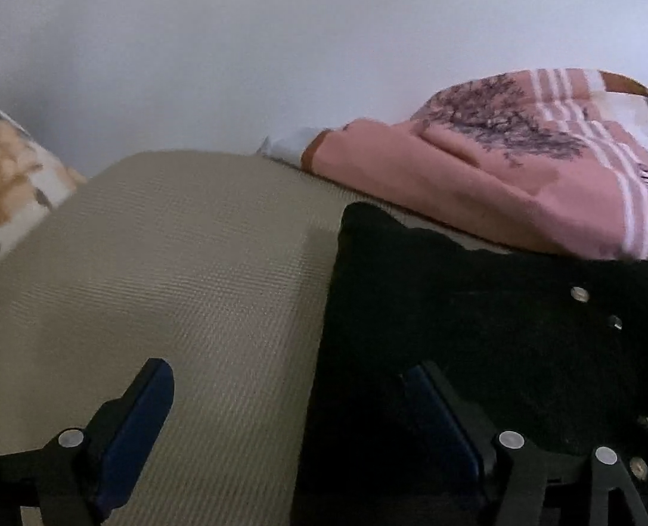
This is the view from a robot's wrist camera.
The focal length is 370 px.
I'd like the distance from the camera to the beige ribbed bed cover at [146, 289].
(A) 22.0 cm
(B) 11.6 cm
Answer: A
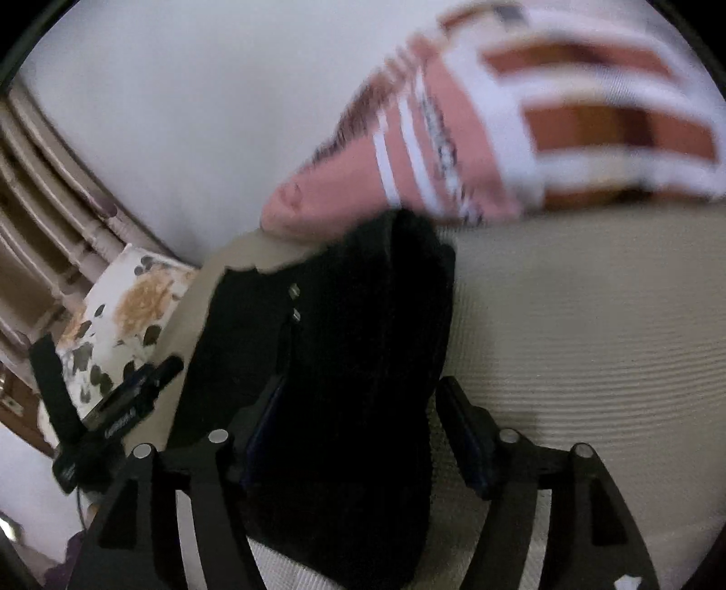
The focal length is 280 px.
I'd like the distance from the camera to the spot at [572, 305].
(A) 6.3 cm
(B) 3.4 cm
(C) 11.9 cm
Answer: C
